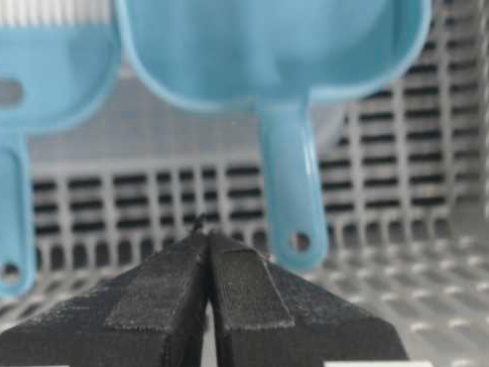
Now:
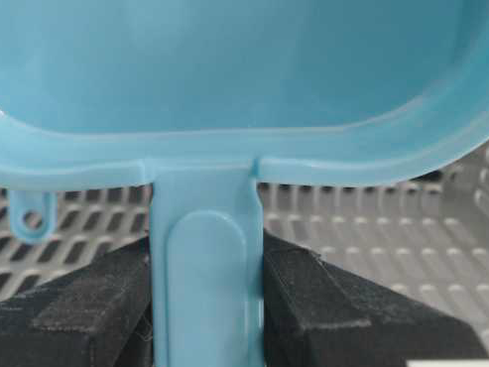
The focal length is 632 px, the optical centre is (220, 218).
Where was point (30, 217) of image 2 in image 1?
[7, 273]
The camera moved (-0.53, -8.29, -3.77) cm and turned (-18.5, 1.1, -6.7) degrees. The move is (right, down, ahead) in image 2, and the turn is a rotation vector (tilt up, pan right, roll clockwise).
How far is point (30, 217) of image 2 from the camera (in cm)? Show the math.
In image 1: (7, 273)
Lens distortion: small
With the camera's turn undone = (7, 273) rotated by (18.5, -1.1, 6.7) degrees = (-6, 39)
Shift in y = 39 - 217 = -178 px
Pixels from centre = 39 - 218 = -179 px
Depth = (focal length × move down - pixels from centre × move ahead) / shift = (632 × (-8.29) - (-179) × (-3.77)) / (-178) = (-5239.28 - 674.83) / (-178) = -5914.11 / (-178) = 33.2 cm
